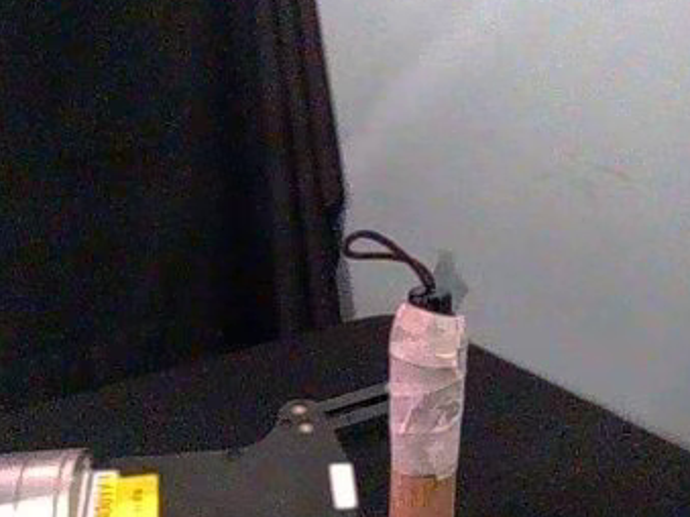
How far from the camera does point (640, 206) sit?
537mm

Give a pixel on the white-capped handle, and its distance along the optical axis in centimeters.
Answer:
(424, 477), 13.6 centimeters

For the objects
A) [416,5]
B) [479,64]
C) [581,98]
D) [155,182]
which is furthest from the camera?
[155,182]

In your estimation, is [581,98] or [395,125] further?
[395,125]

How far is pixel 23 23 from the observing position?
0.788 m

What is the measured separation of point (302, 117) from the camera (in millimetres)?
888

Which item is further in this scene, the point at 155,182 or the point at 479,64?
the point at 155,182

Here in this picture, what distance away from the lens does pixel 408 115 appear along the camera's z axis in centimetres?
76.7

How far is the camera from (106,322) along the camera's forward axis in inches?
34.37

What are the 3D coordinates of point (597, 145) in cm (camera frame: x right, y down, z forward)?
(17.8, -8.0, 56.1)

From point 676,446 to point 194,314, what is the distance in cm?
55.7

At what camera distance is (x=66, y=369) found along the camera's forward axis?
85.9 centimetres

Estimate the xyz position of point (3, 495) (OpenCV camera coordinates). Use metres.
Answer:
(-0.114, 0.080, 0.269)

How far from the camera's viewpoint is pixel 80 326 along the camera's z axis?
2.820 feet

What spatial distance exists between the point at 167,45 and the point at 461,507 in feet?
1.904

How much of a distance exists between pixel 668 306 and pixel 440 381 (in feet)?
1.479

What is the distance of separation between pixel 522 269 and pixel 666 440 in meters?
0.183

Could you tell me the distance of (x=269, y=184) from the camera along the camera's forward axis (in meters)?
0.897
